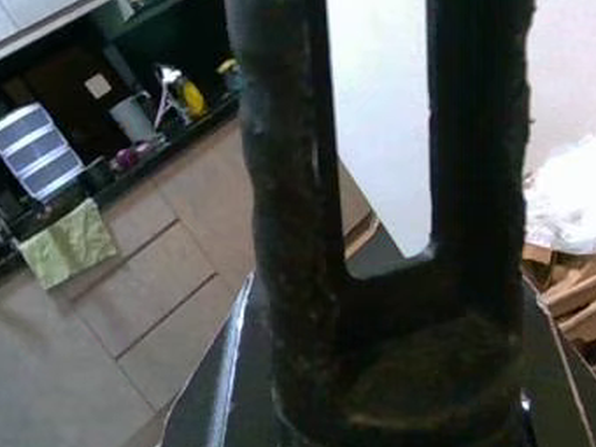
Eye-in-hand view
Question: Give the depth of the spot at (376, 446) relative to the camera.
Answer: ~0.062 m

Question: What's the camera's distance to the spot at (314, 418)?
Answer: ~0.064 m

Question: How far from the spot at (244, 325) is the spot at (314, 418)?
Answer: ~0.019 m

